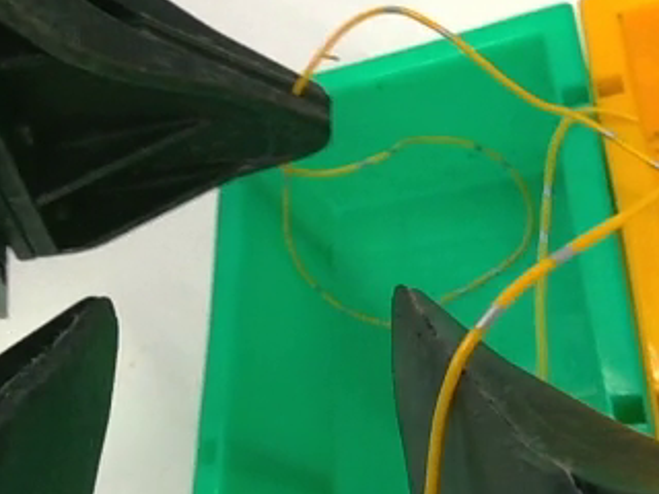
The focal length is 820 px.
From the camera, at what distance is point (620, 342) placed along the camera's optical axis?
0.20m

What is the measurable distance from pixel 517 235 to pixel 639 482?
23.9cm

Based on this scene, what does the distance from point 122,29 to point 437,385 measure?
0.346 feet

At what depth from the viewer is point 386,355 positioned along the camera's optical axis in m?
0.30

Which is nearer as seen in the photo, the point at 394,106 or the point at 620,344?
the point at 620,344

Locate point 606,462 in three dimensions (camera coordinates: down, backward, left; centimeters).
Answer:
(1.9, -7.6, -2.5)

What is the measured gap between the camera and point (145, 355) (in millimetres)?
351

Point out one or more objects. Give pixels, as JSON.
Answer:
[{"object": "yellow cable", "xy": [441, 408]}]

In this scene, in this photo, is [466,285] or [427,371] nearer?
[427,371]

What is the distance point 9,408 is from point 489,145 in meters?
0.23

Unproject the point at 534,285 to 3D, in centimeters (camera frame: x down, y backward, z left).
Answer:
(1.3, -28.8, -7.1)

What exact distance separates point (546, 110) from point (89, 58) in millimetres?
147

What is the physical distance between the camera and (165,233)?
1.230 feet

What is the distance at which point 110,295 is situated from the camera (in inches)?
14.72

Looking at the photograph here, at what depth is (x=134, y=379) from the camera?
1.140 feet

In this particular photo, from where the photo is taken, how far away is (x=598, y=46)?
23.0 centimetres

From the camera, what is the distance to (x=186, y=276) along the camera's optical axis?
360 millimetres

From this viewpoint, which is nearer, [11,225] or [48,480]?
[48,480]
